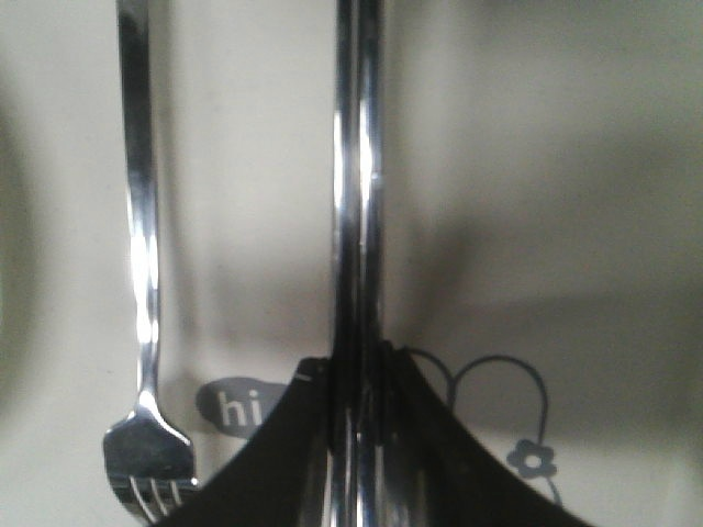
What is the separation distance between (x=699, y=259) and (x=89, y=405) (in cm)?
15.5

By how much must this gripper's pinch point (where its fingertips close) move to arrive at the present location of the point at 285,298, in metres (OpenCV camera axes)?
(-0.019, -0.020, 0.017)

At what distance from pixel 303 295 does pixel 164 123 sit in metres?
0.052

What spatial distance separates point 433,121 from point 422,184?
14 mm

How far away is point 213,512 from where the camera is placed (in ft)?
0.210

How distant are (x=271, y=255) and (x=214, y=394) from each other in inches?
1.65

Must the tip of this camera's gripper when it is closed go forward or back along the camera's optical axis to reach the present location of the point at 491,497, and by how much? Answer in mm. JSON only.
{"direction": "back", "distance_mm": 51}

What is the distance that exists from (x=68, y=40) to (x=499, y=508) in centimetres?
12.7

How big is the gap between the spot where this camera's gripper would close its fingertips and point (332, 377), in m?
0.009

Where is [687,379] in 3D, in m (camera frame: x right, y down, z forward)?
(0.078, 0.030, 0.126)

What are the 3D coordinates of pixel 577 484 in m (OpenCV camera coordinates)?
(0.057, 0.058, 0.136)

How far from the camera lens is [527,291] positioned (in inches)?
4.94

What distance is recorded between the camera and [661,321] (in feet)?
0.405

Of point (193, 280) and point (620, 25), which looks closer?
point (620, 25)

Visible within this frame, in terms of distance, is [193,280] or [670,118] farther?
[193,280]

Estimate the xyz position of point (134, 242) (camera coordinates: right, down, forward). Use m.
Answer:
(-0.052, -0.002, 0.132)

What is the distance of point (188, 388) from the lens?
143 millimetres

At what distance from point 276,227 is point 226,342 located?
33 mm

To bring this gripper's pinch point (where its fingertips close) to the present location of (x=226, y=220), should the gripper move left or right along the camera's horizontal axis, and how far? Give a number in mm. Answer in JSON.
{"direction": "left", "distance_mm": 32}

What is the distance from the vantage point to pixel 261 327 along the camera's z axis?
0.447ft

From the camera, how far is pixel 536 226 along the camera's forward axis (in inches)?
4.78

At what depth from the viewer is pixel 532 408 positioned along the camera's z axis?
132mm

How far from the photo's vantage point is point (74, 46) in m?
0.124

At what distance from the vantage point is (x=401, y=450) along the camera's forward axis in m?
0.088
